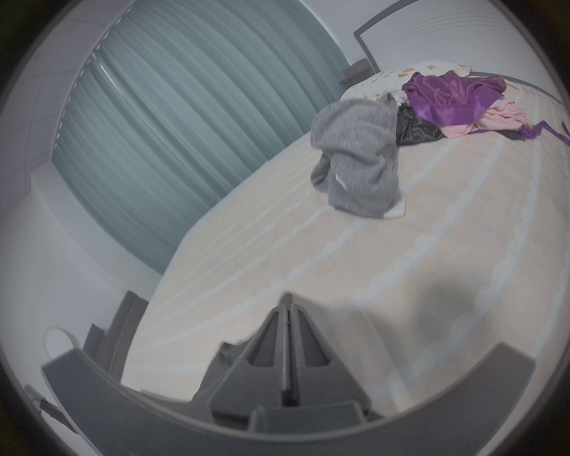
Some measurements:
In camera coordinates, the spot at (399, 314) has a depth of 0.098 m.
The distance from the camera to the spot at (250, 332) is 0.175 m.
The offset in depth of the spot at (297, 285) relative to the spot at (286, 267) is -0.033 m.
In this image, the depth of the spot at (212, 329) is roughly 0.218 m.
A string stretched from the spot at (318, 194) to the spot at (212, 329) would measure 0.314 m.
